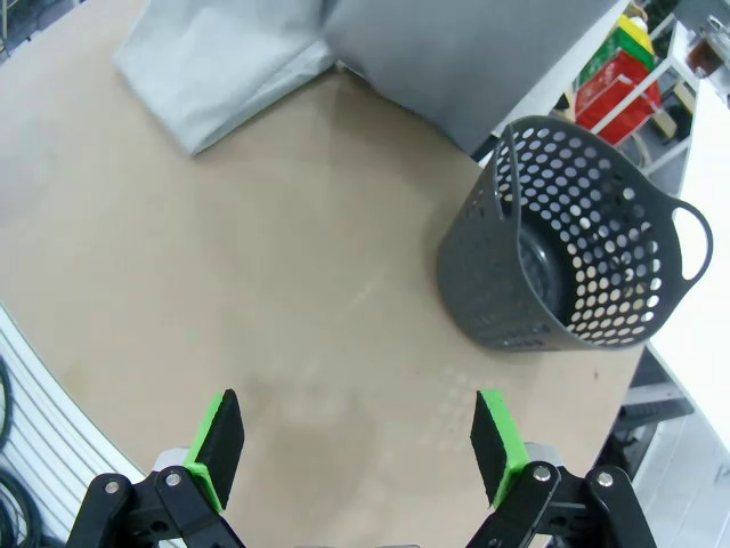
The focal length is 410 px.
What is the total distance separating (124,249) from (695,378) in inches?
38.75

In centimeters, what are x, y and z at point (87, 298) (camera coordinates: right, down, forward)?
(-33.4, 1.5, 42.2)

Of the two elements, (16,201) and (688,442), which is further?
(688,442)

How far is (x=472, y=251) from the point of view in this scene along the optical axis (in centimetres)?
40.1

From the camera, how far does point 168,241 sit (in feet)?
1.52

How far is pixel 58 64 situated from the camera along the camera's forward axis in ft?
1.61

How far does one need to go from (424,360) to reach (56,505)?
0.61 meters

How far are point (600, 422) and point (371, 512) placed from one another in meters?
0.36

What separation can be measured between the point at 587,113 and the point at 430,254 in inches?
79.08

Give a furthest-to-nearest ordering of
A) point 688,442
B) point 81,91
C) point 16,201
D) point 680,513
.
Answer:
point 688,442, point 680,513, point 81,91, point 16,201

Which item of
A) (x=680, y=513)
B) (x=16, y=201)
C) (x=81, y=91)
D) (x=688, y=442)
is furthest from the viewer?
(x=688, y=442)

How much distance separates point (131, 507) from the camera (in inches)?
3.90

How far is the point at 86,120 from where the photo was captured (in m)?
0.48

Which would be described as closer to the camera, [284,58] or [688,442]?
[284,58]

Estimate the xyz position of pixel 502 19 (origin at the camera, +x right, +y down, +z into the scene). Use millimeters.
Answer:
(152, -293, 373)

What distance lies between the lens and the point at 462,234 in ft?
1.40

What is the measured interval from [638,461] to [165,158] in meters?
2.02

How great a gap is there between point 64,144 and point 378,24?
467mm

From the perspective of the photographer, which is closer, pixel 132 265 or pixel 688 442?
pixel 132 265

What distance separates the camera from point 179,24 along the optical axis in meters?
0.47

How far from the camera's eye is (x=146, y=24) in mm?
469

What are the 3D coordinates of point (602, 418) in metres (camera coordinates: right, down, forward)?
(0.358, 0.198, 0.530)

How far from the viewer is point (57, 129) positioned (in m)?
0.46
